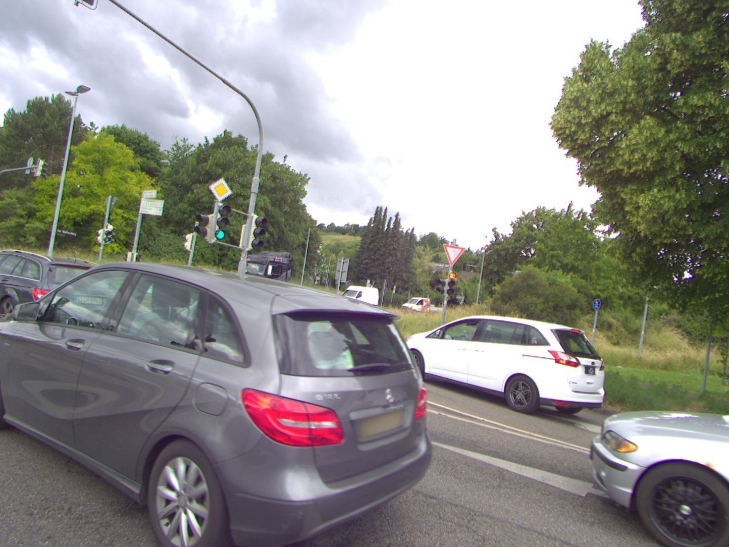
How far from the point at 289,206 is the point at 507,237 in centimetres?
2927

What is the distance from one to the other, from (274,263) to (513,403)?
26428mm

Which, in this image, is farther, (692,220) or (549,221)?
(549,221)

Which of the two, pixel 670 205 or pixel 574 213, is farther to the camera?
pixel 574 213

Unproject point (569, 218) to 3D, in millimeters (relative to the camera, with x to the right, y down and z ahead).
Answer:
(14921, -3843, 35687)

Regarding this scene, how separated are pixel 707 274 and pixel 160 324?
35.9 feet

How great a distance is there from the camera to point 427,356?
303cm

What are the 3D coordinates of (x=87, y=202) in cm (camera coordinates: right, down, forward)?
(-2594, -633, 4640)

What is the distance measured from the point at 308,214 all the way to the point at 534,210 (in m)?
38.1

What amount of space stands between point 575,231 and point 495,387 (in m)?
30.0

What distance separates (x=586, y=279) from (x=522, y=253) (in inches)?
513

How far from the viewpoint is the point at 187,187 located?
188 ft

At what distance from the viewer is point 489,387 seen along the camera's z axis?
9138 millimetres

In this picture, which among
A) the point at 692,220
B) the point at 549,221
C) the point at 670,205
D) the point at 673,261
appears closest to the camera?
the point at 670,205

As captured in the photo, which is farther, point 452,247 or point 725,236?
point 452,247

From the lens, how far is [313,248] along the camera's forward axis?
2845 inches

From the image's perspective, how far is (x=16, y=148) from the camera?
4837 cm

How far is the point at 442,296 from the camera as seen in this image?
79.6 m

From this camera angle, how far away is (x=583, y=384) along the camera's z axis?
327 inches

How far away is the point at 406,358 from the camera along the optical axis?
10.8 feet

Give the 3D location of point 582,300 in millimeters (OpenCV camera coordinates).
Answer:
(11956, 1479, 26699)

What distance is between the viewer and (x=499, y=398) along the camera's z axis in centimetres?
990

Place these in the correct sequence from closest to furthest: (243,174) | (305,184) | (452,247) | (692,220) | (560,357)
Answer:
1. (560,357)
2. (692,220)
3. (452,247)
4. (243,174)
5. (305,184)
